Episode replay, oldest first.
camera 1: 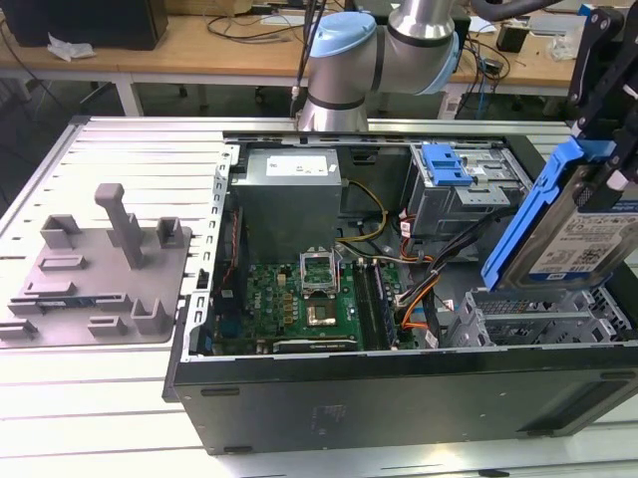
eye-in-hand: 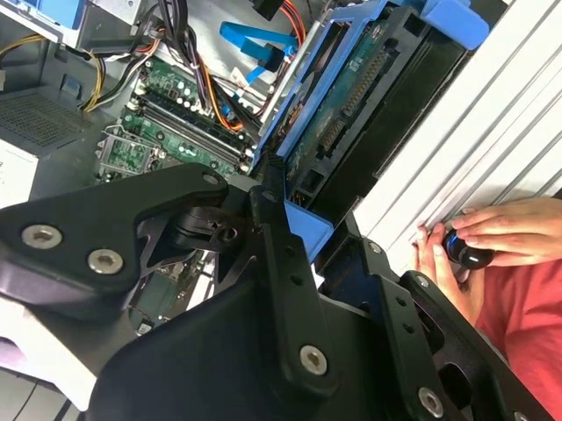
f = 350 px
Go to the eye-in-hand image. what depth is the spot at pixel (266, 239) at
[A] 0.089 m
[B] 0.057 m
A

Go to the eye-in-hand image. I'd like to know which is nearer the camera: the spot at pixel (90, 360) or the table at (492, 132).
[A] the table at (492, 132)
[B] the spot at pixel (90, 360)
B

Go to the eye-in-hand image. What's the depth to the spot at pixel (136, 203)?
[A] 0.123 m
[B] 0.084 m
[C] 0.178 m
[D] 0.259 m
B

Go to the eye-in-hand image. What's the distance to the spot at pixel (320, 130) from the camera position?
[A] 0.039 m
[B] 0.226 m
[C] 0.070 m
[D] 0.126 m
D

